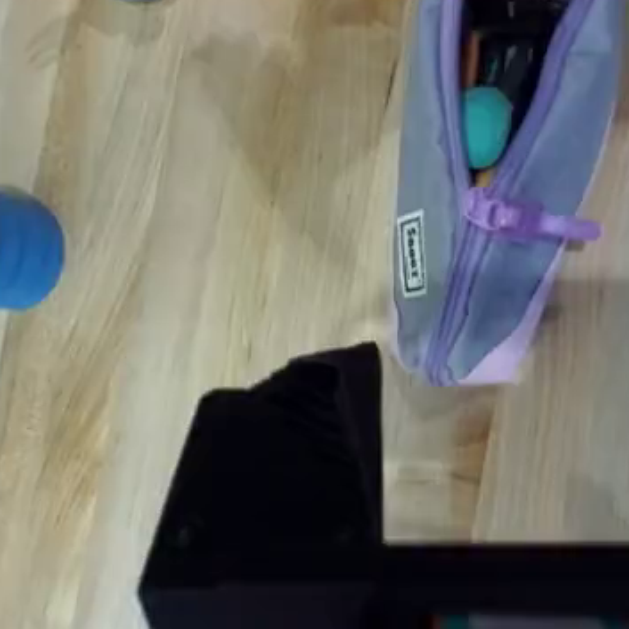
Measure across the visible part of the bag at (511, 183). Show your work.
Actual size ≈ 8.6 cm
Edge pixels: (401, 173), (586, 191)
Size in pixels = sqrt((586 - 401)^2 + (191 - 173)^2) = 186 px
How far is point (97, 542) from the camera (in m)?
0.401
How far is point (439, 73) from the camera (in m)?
0.276
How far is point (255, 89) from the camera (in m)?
0.395
